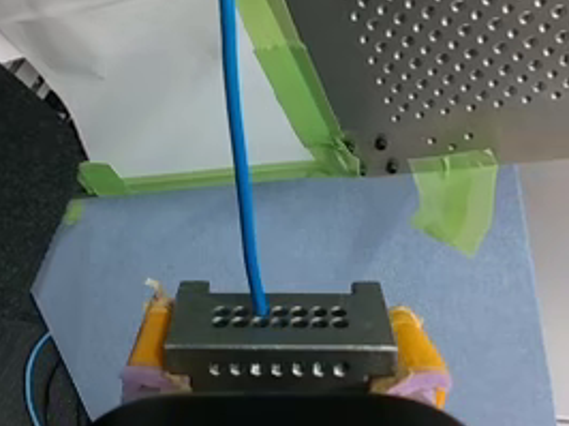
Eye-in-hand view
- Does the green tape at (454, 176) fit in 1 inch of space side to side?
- No.
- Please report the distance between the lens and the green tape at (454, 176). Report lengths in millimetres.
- ~562 millimetres.
